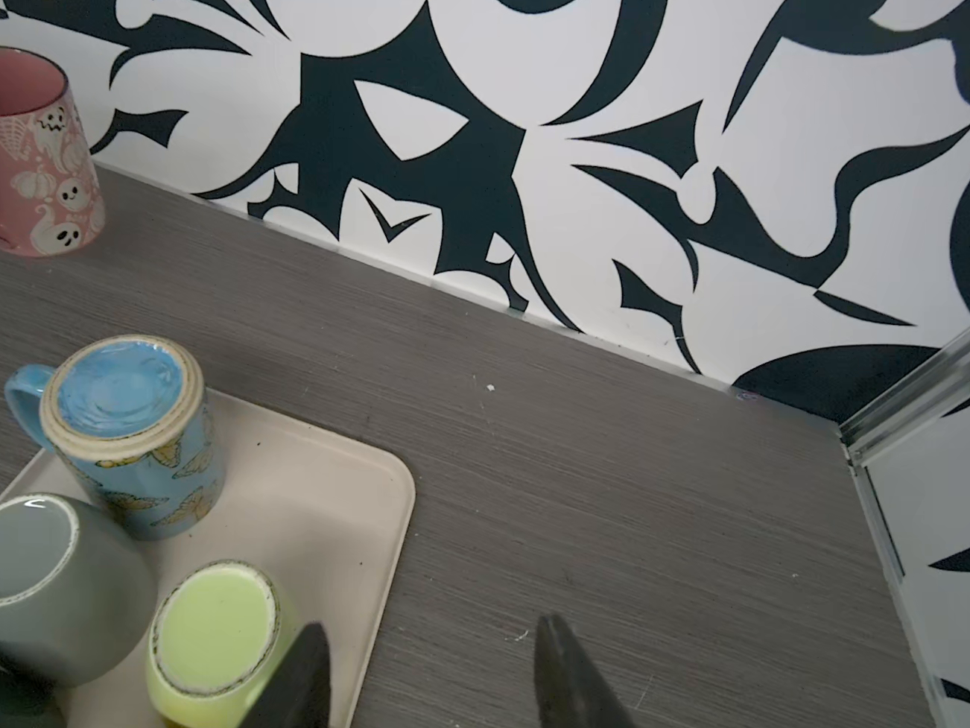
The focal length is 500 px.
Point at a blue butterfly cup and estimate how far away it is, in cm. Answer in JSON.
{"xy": [135, 442], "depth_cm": 27.6}
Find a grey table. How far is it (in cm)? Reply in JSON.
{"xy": [530, 442], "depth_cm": 46.7}
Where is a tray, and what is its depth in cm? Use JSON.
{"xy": [360, 489], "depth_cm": 40.4}
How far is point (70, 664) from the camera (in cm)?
27.3
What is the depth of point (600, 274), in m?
0.557
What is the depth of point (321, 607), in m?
0.347
